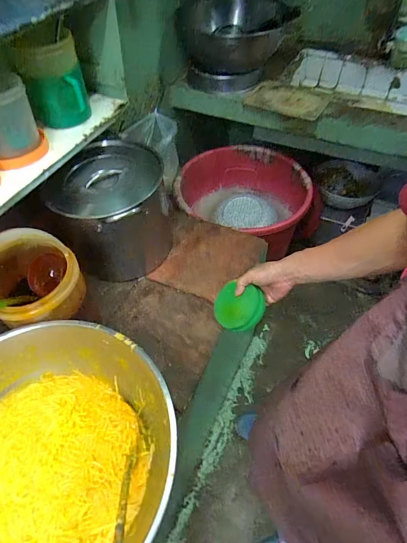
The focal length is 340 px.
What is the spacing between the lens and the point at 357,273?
1.745 ft

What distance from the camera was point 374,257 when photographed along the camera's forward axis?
50.9 centimetres

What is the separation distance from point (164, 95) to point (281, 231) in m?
0.66

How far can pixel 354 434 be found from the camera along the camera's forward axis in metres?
0.34

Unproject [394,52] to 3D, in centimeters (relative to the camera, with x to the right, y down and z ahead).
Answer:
(71.1, -81.3, 126.6)

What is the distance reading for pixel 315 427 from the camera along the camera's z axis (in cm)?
38.1

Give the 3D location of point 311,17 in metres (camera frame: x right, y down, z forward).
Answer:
(0.369, -0.865, 1.161)

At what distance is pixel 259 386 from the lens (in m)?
1.37

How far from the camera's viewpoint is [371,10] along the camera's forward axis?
119.5 centimetres

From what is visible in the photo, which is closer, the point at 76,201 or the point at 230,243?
the point at 76,201

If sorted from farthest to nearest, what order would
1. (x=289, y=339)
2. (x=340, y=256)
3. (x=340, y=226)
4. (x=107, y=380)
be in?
(x=340, y=226), (x=289, y=339), (x=107, y=380), (x=340, y=256)

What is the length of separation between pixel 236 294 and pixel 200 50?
898mm

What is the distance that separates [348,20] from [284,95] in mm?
348

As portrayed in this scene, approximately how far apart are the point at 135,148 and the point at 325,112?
0.63m

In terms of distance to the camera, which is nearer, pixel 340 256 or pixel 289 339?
pixel 340 256

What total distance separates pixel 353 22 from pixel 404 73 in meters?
0.27

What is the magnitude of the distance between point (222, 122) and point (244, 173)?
25.8cm

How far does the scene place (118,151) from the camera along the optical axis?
920 millimetres

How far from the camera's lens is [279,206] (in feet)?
4.49

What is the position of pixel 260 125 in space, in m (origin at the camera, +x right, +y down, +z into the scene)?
(0.213, -0.546, 1.271)

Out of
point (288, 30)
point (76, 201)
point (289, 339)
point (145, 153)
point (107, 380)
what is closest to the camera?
point (107, 380)

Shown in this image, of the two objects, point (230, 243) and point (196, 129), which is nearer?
point (230, 243)

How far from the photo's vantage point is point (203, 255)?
1.01 meters
